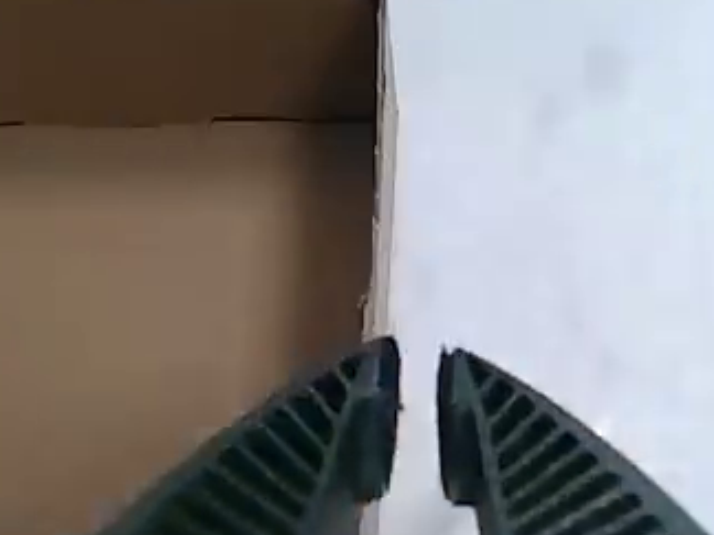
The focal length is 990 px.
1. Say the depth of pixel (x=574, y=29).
approximately 13.7 in
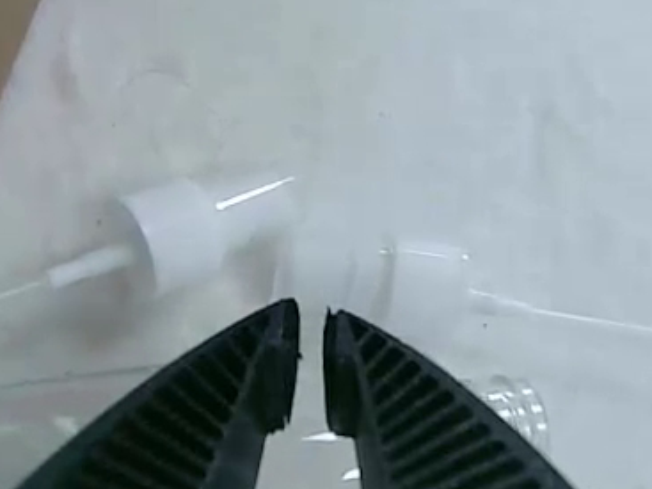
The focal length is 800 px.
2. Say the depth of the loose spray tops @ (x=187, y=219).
approximately 7.9 in
